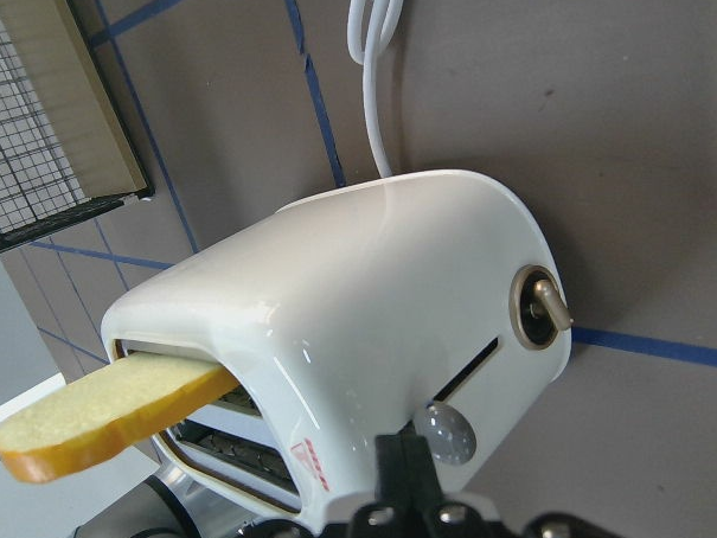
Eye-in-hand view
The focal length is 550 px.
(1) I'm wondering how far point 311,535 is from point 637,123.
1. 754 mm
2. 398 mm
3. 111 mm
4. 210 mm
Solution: 4
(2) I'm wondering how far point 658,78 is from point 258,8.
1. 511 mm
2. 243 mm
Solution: 2
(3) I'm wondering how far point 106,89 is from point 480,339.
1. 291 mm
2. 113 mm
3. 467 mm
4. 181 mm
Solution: 3
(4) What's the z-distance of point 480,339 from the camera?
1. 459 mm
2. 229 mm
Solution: 2
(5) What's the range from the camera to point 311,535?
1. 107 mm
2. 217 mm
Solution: 1
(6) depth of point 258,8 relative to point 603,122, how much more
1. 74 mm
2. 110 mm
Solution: 2
